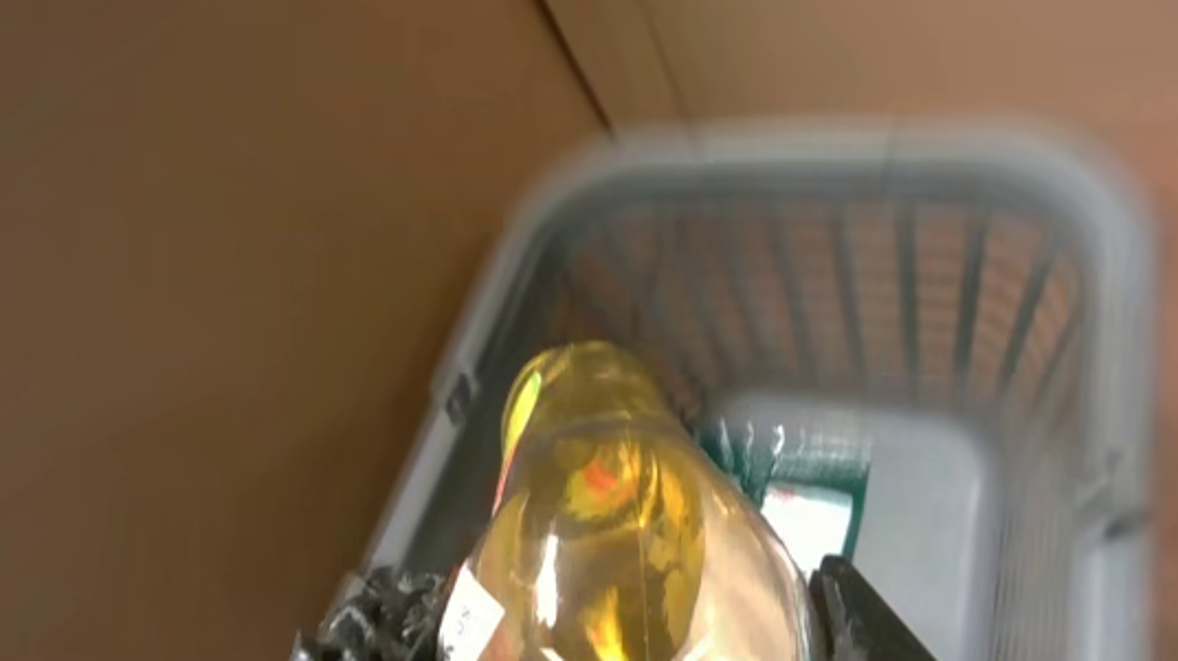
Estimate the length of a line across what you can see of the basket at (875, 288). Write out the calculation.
Actual span ≈ 29.1 cm
Edges: (479, 284), (1145, 467)
Span in the image = √((1145 − 479)² + (467 − 284)²) = 691 px
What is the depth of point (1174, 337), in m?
0.51
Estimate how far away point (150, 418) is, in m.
0.30
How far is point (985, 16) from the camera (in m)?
0.54
